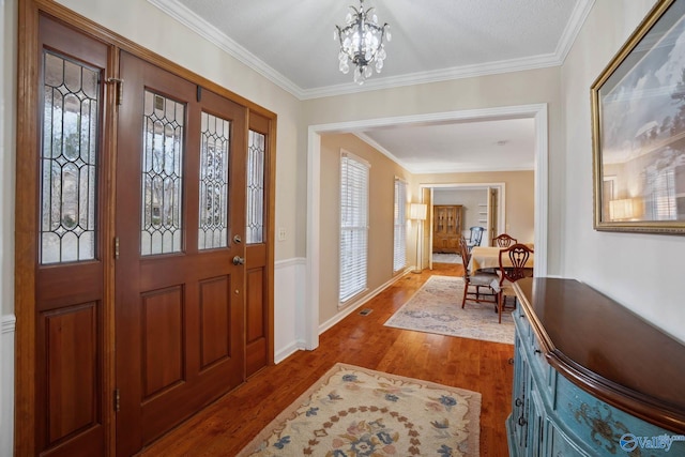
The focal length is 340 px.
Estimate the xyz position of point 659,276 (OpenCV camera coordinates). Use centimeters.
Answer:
(101, 15, 107)

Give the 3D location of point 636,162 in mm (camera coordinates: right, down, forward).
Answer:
(1043, -236, 1191)

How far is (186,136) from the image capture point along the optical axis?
2061 mm

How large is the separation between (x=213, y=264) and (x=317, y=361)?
136 cm

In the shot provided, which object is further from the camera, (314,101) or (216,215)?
(314,101)

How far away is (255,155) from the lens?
2.71m

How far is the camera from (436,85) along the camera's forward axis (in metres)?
2.76

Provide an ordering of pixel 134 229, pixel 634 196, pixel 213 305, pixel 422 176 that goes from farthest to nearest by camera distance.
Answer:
pixel 422 176
pixel 213 305
pixel 134 229
pixel 634 196

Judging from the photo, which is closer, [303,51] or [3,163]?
[3,163]

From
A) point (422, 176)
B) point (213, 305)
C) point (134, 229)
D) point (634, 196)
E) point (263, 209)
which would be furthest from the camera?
point (422, 176)

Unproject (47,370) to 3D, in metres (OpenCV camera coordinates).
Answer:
(-1.27, 0.61, 1.44)

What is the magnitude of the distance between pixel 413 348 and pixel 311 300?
1117 millimetres

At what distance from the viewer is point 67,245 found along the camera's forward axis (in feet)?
5.01

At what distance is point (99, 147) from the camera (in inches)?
63.7

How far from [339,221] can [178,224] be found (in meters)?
2.24

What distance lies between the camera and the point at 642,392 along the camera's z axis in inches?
24.5

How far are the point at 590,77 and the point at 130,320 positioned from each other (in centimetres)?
272

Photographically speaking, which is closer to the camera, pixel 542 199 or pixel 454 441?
pixel 454 441

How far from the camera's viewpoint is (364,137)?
480 cm

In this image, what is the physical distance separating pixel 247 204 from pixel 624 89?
2.28 m

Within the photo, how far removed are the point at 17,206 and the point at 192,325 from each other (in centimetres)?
113

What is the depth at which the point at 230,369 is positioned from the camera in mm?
2465

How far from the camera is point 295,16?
6.63 feet
